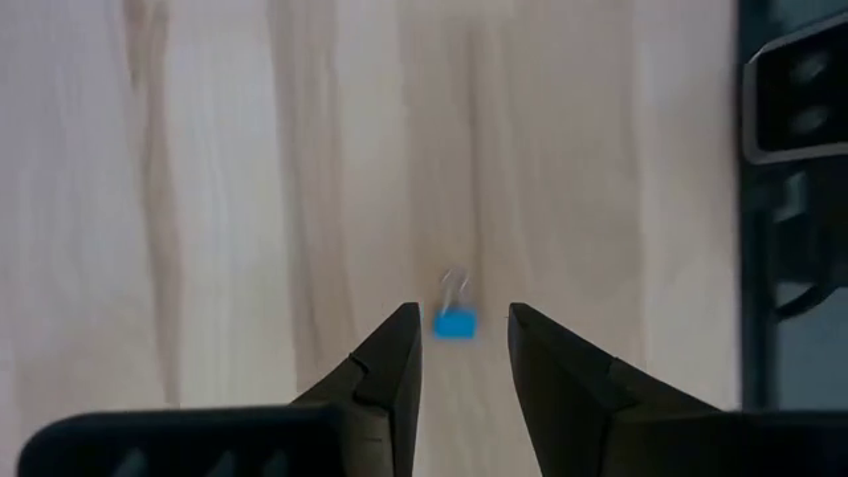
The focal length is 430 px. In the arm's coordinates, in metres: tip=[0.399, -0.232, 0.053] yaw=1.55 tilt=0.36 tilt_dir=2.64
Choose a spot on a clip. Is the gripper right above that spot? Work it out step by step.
Clip: at (455, 322)
Going straight down, the gripper lands at: (432, 290)
Error right in the picture ≈ 0.008 m
Error up in the picture ≈ -0.012 m
Picture right, in the arm's axes = (cos(yaw), sin(yaw)) = (cos(1.55), sin(1.55)) = (0.021, 1.000)
Picture up, in the arm's axes = (-sin(yaw), cos(yaw)) = (-1.000, 0.021)
Move = error right × picture right + error up × picture up = 0.008 × (0.021, 1.000) + (-0.012) × (-1.000, 0.021) = (0.012, 0.008) m
New position = tip + move = (0.399, -0.232) + (0.012, 0.008) = (0.411, -0.224) m
Distance to move = √(0.012² + 0.008²) = 0.014 m
Lined up (within 0.02 m)? 0.014 < 0.02, so yes
